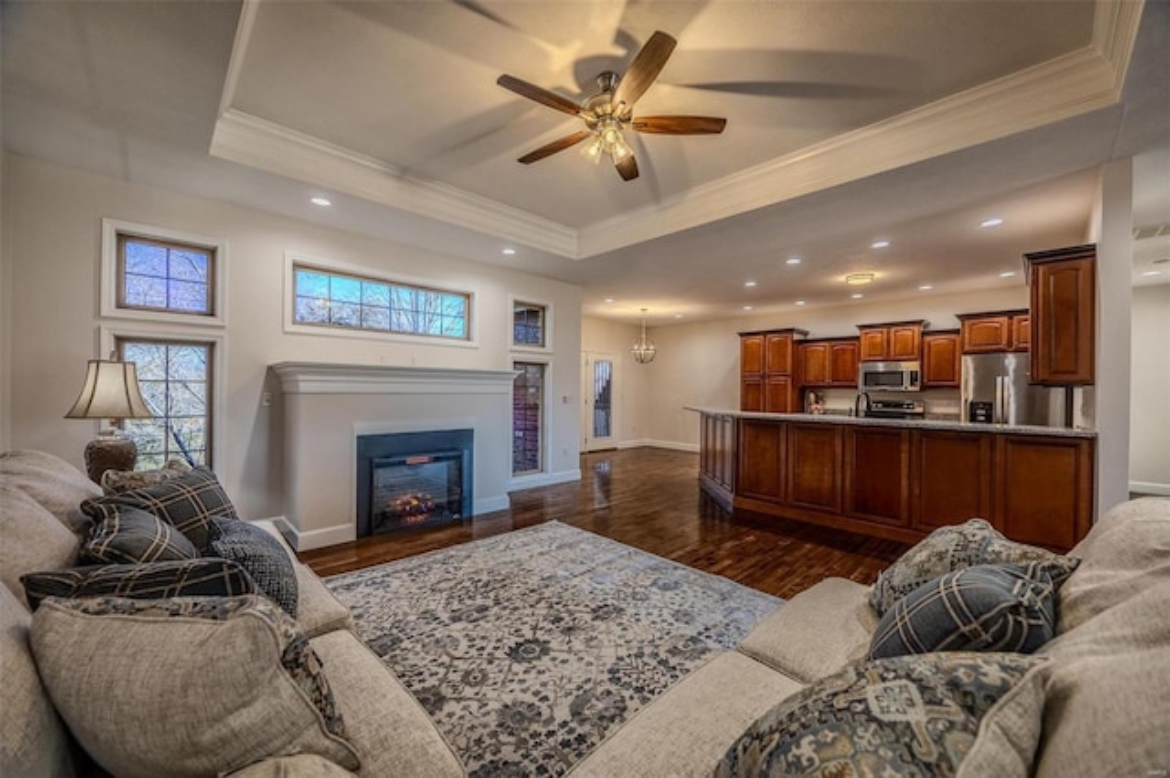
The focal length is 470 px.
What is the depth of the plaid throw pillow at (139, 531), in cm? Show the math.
Edges: (79, 552), (198, 551)
True span ≈ 33.9 cm
Span in the image = √((198 − 79)² + (552 − 551)²) = 119 px
Distance from the camera = focal length × true span ÷ span in the image = 470 × 33.9 ÷ 119 = 133.9 cm
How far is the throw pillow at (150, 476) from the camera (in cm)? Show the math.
Edges: (99, 484), (191, 468)
True span ≈ 41.9 cm
Span in the image = √((191 − 99)² + (484 − 468)²) = 93 px
Distance from the camera = focal length × true span ÷ span in the image = 470 × 41.9 ÷ 93 = 211.8 cm
